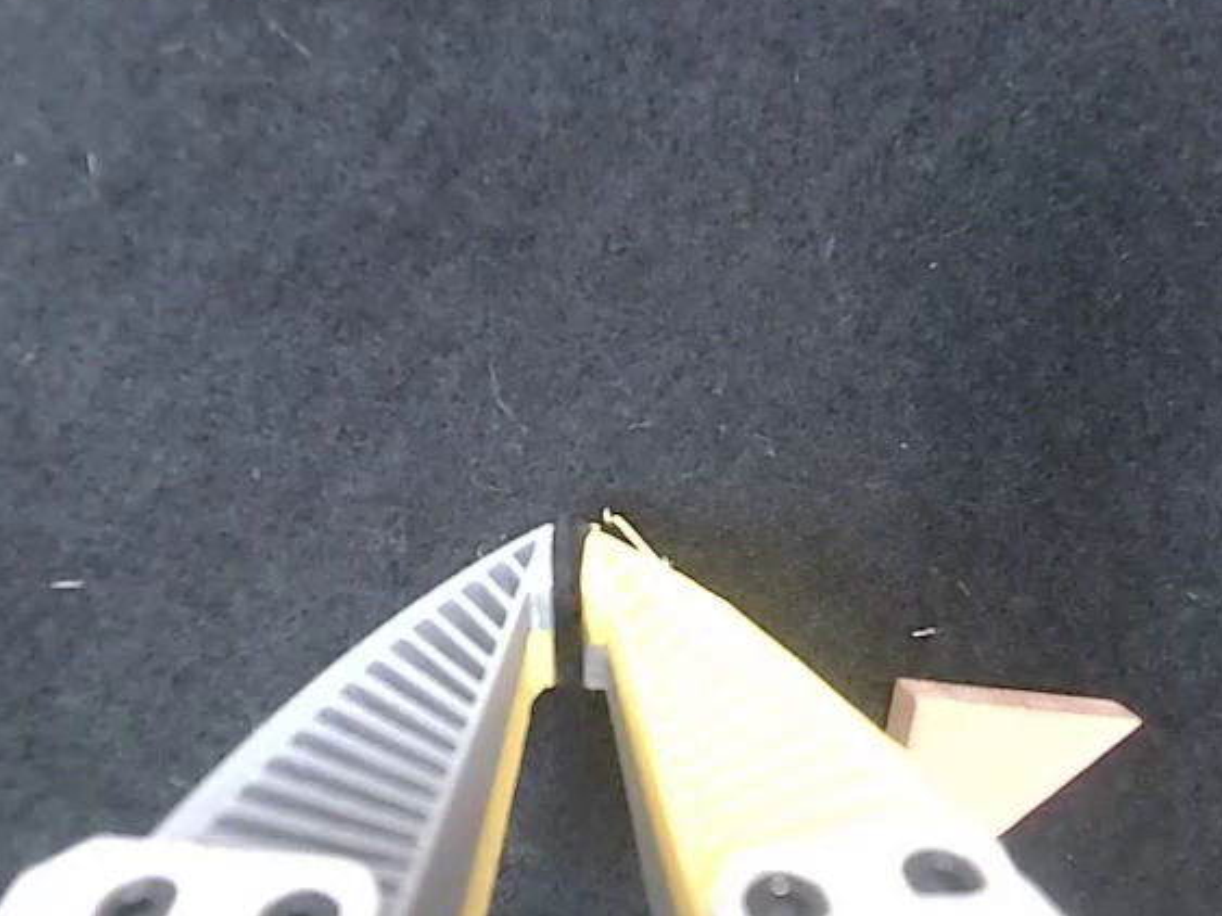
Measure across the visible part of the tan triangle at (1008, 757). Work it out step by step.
Actual size ≈ 1.9 cm
Opposite edges: (1001, 833), (1016, 690)
Size in pixels = √((1016 − 1001)² + (833 − 690)²) = 144 px
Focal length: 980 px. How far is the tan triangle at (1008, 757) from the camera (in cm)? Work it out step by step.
Distance = focal length × actual size / size in pixels = 980 × 1.9 / 144 = 12.9 cm
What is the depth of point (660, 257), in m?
0.128
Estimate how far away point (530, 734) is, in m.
0.134
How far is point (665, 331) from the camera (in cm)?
12.9
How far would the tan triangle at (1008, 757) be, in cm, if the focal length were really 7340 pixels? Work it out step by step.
Distance = focal length × actual size / size in pixels = 7340 × 1.9 / 144 = 96.8 cm
